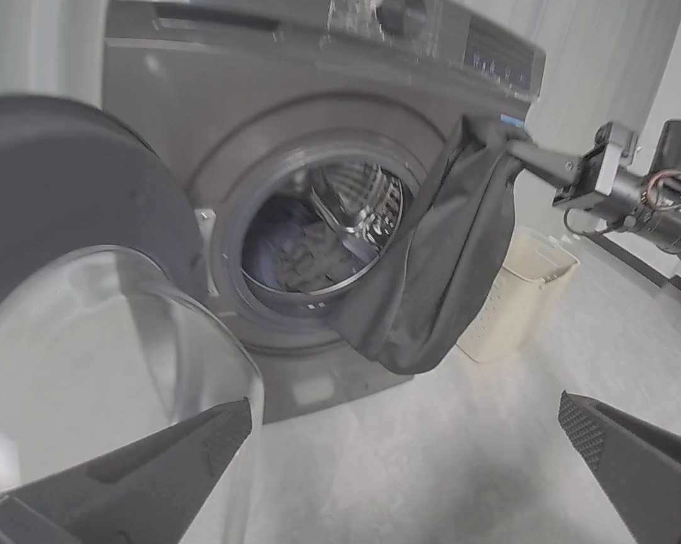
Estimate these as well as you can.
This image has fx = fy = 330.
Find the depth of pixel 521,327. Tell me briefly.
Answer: The z-distance from the camera to pixel 521,327 is 91.2 cm.
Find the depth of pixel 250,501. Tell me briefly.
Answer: The z-distance from the camera to pixel 250,501 is 57.6 cm.
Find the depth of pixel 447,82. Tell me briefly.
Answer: The z-distance from the camera to pixel 447,82 is 36.5 cm.
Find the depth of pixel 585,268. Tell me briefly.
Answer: The z-distance from the camera to pixel 585,268 is 170.3 cm.
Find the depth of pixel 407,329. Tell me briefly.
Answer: The z-distance from the camera to pixel 407,329 is 34.4 cm.
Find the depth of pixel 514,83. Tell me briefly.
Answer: The z-distance from the camera to pixel 514,83 is 39.0 cm.
